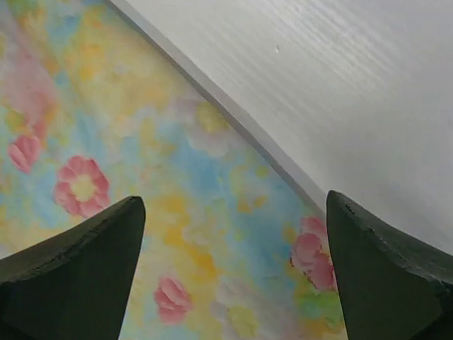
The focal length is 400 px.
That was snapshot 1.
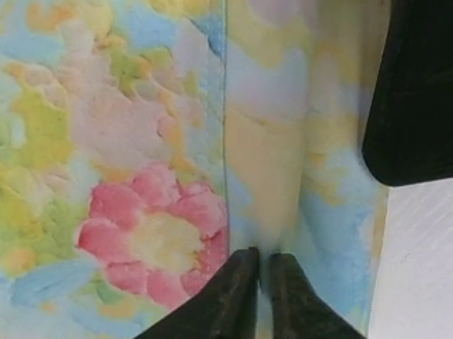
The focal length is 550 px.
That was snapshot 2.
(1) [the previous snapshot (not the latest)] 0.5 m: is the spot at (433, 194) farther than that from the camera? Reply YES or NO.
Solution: NO.
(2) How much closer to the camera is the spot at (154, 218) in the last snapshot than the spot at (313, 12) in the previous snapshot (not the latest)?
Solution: 0.066 m.
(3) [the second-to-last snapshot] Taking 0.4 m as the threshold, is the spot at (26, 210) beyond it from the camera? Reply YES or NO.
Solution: NO.
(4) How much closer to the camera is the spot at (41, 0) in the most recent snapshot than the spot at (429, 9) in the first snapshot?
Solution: 0.057 m.
